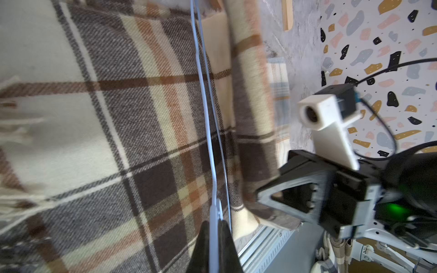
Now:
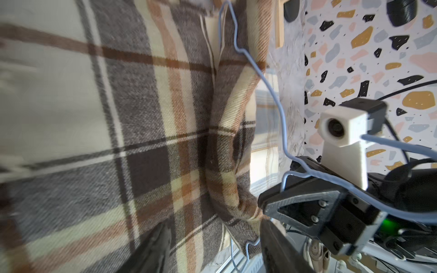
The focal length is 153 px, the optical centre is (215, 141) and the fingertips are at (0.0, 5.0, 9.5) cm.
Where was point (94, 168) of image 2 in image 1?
[106, 191]
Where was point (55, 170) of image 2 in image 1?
[74, 198]
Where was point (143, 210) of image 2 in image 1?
[154, 219]
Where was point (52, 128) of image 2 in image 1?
[66, 164]
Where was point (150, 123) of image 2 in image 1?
[151, 141]
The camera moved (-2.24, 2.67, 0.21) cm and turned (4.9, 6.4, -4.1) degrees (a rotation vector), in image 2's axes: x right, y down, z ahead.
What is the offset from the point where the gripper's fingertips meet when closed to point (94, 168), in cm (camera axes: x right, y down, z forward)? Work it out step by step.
Same point in image 1: (106, 191)
Lens distortion: small, but non-square pixels can throw off triangulation
Depth ≈ 12.6 cm
Right of the camera = (x − centre x) × depth ÷ focal length = (94 − 215) × 12.6 ÷ 153 = -10.0 cm
Down from the camera = (y − centre y) × depth ÷ focal length = (168 − 141) × 12.6 ÷ 153 = 2.2 cm
Offset = (right, down, depth) − fingertips = (-10.0, 2.2, 12.6) − (0.0, 5.0, 9.5) = (-10.0, -2.8, 3.1) cm
Between the fingers? no
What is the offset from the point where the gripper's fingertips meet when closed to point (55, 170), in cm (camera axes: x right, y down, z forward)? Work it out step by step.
Same point in image 1: (74, 198)
Lens distortion: small
With the camera's turn undone = (74, 198) rotated by (-4.9, -6.4, 4.1) degrees = (27, 209)
Disparity in y = 209 − 170 = 39 px
Pixels from centre = 209 − 141 = 68 px
Depth = (focal length × move down − pixels from centre × move ahead) ÷ disparity = (153 × 2.67 − 68 × 0.21) ÷ 39 = (408.51 − 14.28) ÷ 39 = 394.23 ÷ 39 = 10.1 cm
Right of the camera = (x − centre x) × depth ÷ focal length = (55 − 215) × 10.1 ÷ 153 = -10.6 cm
Down from the camera = (y − centre y) × depth ÷ focal length = (170 − 141) × 10.1 ÷ 153 = 1.9 cm
Offset = (right, down, depth) − fingertips = (-10.6, 1.9, 10.1) − (0.0, 5.0, 9.5) = (-10.6, -3.1, 0.6) cm
Between the fingers? no
